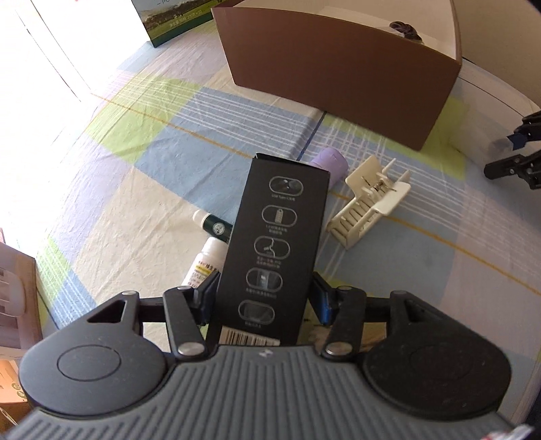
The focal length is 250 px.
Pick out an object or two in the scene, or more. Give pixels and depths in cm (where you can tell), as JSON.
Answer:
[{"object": "long black product box", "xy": [277, 244], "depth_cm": 11.9}, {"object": "green carton", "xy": [168, 20], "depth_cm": 37.2}, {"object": "purple cylinder", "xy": [331, 166]}]

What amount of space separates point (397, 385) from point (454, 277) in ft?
0.636

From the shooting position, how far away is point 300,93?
26.3cm

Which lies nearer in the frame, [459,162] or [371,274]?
[371,274]

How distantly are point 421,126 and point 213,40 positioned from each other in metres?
0.386

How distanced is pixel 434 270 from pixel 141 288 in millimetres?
270

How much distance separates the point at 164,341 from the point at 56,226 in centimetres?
23.0

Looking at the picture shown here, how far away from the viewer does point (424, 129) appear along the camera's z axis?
0.666ft

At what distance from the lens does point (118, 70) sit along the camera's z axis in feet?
1.306

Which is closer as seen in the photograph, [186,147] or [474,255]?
[474,255]

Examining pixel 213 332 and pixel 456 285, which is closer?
pixel 213 332

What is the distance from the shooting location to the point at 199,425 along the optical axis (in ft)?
0.115

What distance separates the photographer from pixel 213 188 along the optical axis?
0.246 meters

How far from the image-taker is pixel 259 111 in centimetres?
28.0

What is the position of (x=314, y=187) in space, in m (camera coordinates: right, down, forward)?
(0.024, -0.014, 0.125)

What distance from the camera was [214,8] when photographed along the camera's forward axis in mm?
196

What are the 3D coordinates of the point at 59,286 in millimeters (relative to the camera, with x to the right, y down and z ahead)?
(-252, 87, 222)

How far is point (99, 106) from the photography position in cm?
35.0
